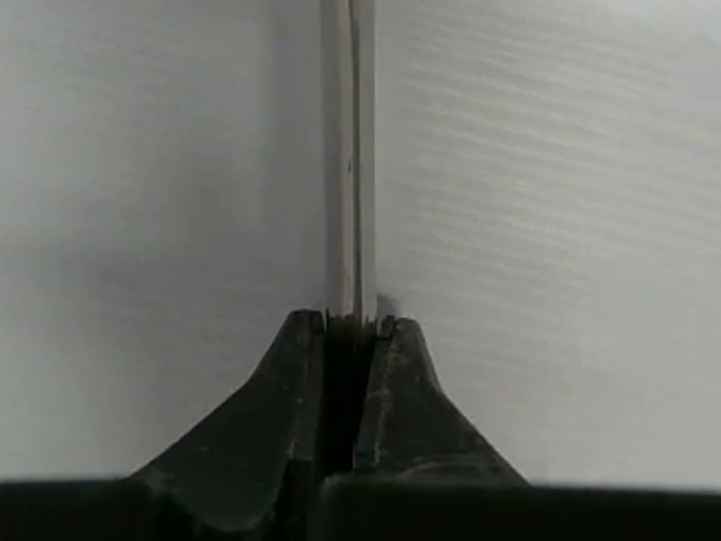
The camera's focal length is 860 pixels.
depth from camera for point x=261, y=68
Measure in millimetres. 131 millimeters.
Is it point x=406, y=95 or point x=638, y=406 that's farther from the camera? Point x=638, y=406.
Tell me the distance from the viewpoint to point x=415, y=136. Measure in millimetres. 137 millimeters.
